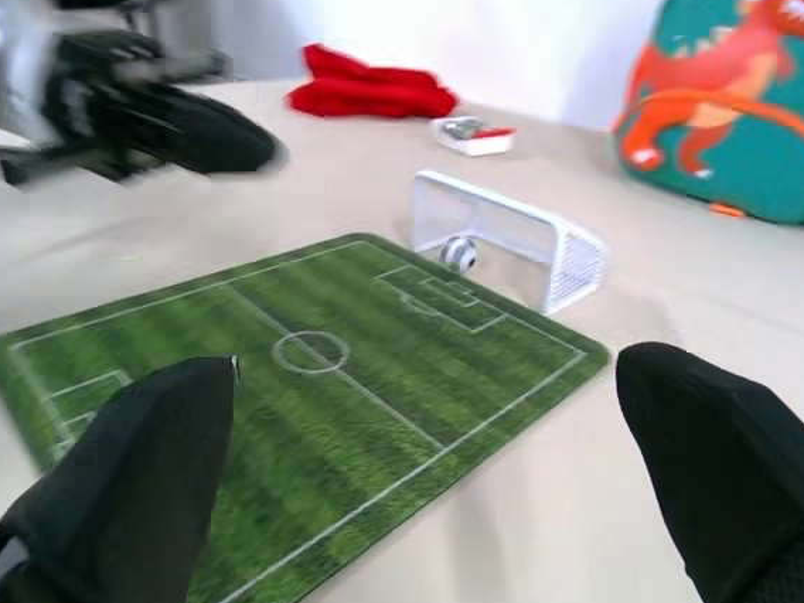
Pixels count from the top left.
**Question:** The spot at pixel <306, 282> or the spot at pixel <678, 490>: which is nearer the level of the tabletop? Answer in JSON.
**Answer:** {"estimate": "spot at pixel <306, 282>"}

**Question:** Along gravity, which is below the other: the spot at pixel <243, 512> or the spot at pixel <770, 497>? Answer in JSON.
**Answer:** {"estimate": "spot at pixel <243, 512>"}

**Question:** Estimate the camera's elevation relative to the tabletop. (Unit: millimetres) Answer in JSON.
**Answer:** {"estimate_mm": 157}

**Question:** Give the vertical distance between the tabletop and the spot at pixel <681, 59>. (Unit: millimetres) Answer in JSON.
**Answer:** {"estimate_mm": 116}

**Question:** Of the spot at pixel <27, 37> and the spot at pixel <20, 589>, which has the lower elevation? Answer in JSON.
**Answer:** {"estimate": "spot at pixel <20, 589>"}

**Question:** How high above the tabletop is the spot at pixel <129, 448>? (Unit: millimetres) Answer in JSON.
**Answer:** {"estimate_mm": 108}

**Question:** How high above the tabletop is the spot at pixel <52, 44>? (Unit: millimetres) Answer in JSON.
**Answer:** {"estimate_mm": 126}

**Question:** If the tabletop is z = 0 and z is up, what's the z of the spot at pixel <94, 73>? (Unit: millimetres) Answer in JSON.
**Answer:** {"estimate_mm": 117}

